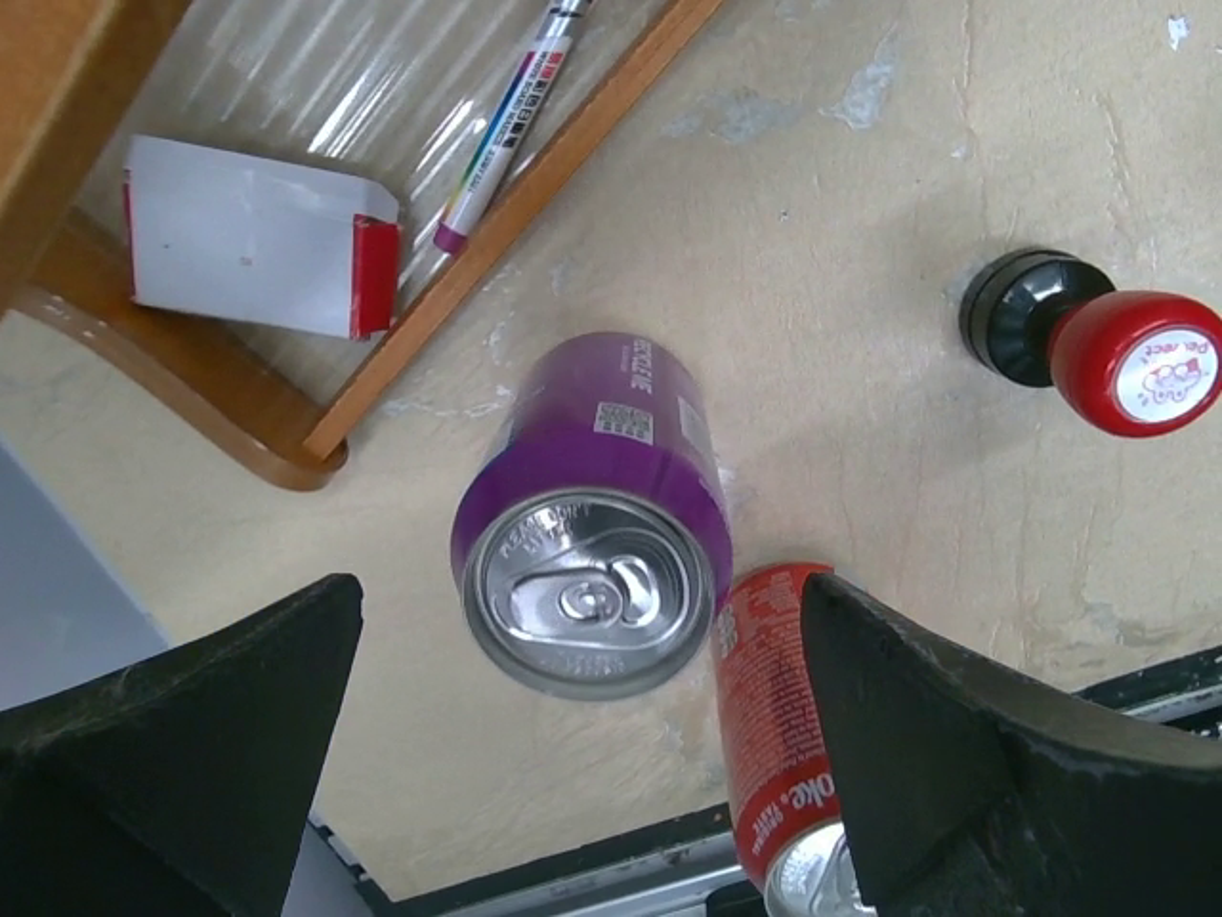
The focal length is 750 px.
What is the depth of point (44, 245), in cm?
9.3
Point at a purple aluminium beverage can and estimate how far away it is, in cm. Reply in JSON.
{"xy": [592, 533], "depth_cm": 15.3}
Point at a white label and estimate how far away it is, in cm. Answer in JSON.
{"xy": [625, 421], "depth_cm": 16.9}
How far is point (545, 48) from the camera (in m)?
0.207
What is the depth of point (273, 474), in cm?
23.3
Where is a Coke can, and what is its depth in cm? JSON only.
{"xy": [791, 849], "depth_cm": 18.6}
